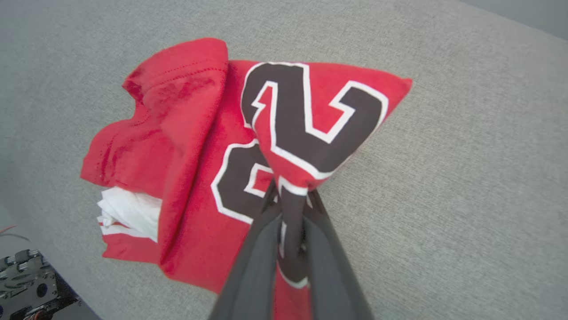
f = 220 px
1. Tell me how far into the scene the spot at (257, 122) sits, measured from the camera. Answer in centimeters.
Around 9.5 centimeters
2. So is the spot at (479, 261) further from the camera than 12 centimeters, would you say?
Yes
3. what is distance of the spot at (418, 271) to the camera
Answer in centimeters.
Around 15.7 centimeters
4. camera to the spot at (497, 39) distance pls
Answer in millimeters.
Around 223 millimeters
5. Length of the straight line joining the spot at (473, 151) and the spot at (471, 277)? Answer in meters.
Around 0.099 meters
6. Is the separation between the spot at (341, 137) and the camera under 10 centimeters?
Yes
